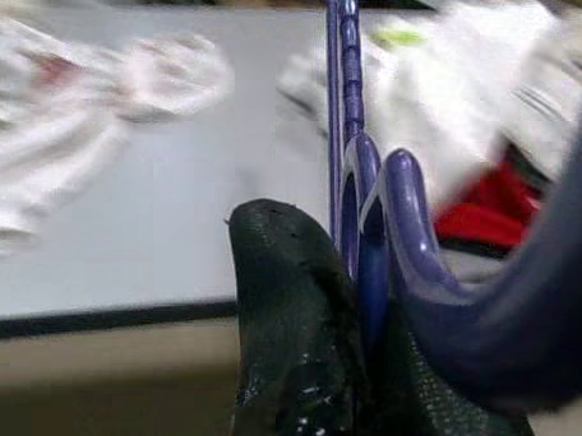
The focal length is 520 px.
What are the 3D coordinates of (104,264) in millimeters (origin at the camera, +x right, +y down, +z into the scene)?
(-109, 27, 303)

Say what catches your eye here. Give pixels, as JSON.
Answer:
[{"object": "smooth purple plastic hanger", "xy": [347, 110]}]

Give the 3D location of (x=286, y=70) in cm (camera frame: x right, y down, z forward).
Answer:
(-0.6, -17.5, 61.1)

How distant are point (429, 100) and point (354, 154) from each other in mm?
248

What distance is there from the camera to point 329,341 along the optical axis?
0.063 meters

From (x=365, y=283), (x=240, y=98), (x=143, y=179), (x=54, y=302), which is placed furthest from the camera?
(x=240, y=98)

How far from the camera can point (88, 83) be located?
1.464 ft

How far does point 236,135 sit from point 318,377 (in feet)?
1.354

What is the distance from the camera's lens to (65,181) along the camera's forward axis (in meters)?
0.370

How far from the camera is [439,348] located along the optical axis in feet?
0.196

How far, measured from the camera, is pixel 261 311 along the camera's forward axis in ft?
0.231

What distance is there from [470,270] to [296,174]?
159 millimetres

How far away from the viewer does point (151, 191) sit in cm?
37.2

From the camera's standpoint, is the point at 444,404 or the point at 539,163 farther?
the point at 539,163

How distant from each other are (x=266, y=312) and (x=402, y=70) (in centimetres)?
35.9

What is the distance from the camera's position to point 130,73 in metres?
0.505

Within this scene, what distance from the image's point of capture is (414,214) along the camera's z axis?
71 mm

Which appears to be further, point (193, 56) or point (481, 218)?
point (193, 56)
